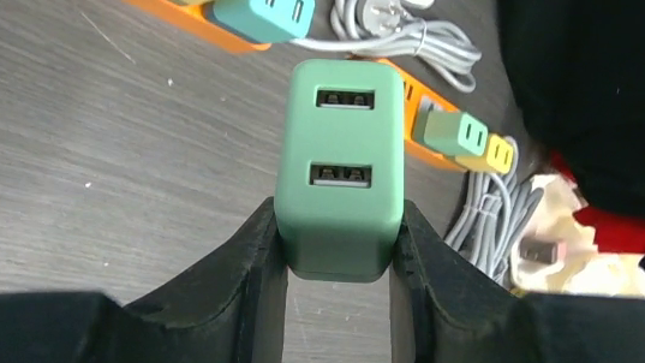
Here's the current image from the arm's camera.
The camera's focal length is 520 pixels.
A rangefinder aimed at the green plug near 338,166 accidentally measured the teal plug near 263,4 instead. Is the resulting reading for the green plug near 338,166 too low or too high?
Too high.

If a depth cutoff kept only the closer of the green plug near 338,166 and the teal plug near 263,4, would the green plug near 338,166 be kept?
Yes.

